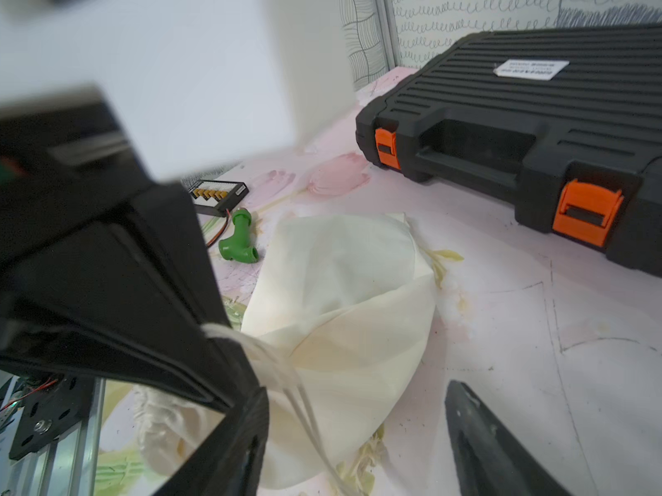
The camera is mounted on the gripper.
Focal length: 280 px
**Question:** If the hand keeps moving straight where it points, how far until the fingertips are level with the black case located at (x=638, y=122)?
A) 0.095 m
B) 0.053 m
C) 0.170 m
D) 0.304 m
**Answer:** C) 0.170 m

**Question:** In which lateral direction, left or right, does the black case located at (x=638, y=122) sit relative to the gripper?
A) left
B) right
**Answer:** B) right

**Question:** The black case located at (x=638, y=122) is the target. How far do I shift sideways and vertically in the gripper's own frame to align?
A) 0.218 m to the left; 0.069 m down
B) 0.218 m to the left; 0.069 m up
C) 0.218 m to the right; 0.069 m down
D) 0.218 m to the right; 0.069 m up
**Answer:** D) 0.218 m to the right; 0.069 m up

